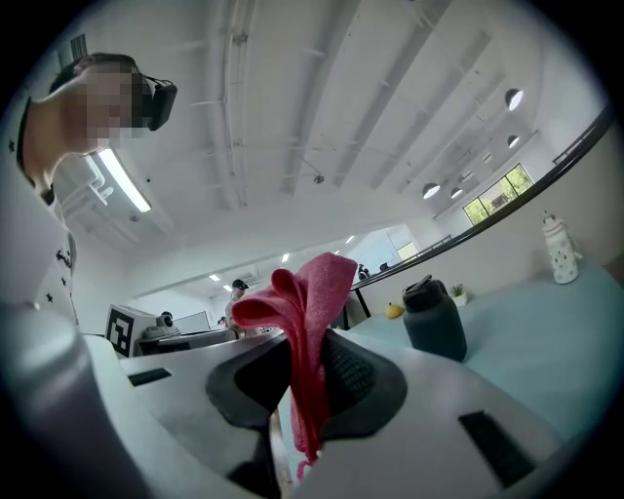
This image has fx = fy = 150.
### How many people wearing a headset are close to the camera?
There is one person in a headset close to the camera.

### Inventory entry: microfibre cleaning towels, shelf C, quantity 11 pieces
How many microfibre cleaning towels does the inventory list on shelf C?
The inventory lists 11 pieces on shelf C.

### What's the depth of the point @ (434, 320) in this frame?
0.24 metres

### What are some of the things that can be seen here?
Pink cloth, gripper, two bottles, small plant, people, ceiling lights

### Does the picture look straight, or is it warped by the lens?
It is strongly warped by a fisheye lens, with dark rounded corners.

